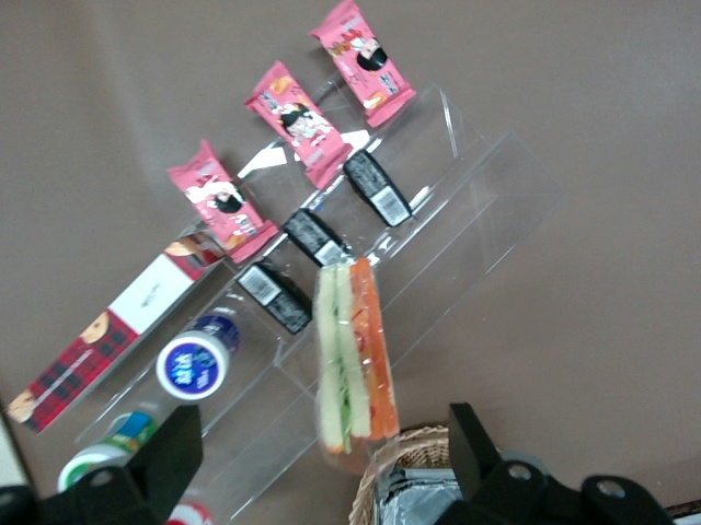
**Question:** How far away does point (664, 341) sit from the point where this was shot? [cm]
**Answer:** 54.4cm

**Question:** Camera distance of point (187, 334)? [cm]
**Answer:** 35.0cm

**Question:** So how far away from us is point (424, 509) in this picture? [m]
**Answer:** 0.499m

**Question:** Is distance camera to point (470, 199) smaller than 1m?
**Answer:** yes

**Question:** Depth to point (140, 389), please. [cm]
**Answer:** 50.7cm

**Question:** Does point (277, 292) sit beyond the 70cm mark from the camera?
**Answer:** no

